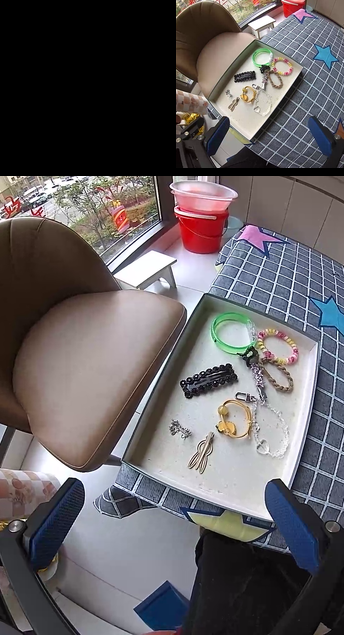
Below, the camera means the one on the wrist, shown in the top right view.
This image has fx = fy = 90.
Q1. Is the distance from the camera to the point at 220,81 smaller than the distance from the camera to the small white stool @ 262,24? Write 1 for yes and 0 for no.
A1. 1

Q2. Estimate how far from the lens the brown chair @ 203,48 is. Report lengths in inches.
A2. 24.5 in.

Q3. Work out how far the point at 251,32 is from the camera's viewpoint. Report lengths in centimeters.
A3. 109.6 cm.

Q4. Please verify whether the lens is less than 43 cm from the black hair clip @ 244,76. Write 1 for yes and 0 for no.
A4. 1

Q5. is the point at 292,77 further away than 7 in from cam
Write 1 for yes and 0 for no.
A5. 1

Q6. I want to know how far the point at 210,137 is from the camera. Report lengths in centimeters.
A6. 7.2 cm.

